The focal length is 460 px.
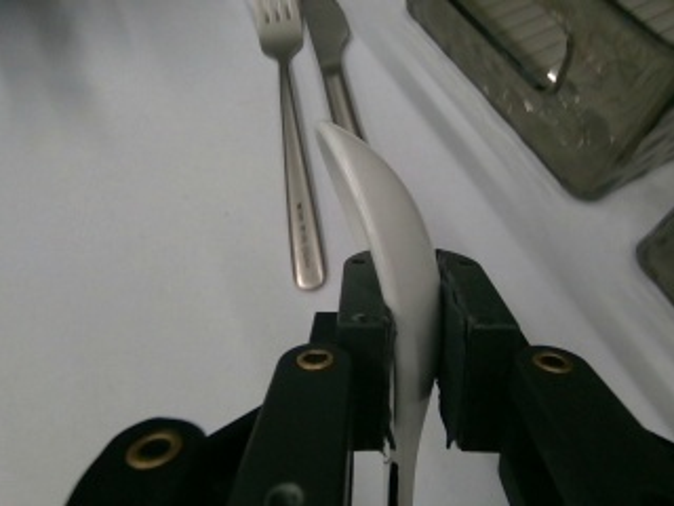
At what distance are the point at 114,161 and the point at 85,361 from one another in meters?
0.097

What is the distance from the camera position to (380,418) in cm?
7.3

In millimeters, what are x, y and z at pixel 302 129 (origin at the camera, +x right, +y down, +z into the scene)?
(-16, -58, 218)

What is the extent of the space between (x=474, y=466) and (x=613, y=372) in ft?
0.193

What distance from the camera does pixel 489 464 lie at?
14.7 centimetres

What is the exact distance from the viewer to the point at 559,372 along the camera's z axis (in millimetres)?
65

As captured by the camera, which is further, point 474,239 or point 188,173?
point 188,173

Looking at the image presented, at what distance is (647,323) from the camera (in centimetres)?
15.9

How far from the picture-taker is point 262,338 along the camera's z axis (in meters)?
0.176

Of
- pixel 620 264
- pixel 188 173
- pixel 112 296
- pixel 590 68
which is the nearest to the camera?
pixel 590 68

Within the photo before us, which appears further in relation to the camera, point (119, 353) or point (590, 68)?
point (119, 353)

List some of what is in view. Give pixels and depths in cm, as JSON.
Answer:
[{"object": "table", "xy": [74, 262], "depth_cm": 20.3}, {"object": "white spoon", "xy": [386, 211], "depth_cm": 9.2}]

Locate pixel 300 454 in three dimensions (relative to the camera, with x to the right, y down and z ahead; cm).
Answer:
(-0.4, 2.3, 5.1)

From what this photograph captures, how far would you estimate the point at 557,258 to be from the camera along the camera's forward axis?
0.571 feet

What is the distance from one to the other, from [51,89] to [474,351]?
272mm

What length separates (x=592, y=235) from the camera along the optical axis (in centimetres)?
17.7

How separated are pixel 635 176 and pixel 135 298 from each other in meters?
0.209

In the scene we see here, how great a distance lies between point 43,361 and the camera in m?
0.184
